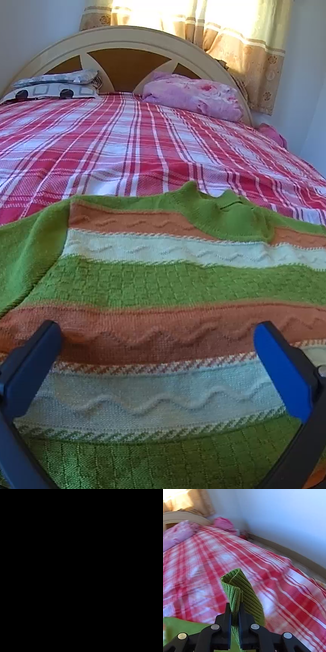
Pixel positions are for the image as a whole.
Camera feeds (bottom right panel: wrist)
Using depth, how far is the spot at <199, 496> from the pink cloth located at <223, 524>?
61.8cm.
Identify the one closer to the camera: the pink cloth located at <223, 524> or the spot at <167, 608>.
The spot at <167, 608>.
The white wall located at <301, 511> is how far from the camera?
80.8cm.
